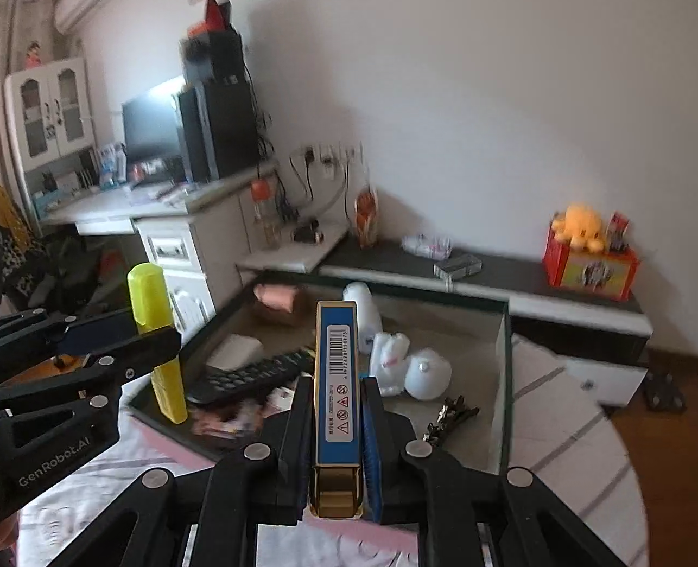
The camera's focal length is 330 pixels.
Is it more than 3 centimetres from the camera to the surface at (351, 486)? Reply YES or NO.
YES
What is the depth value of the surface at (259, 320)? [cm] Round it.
37 centimetres
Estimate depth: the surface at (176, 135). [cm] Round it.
122 centimetres
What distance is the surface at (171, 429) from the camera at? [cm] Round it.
19 centimetres
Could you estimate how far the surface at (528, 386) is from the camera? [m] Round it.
0.27 metres
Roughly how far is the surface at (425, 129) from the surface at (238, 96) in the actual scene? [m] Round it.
0.68 metres
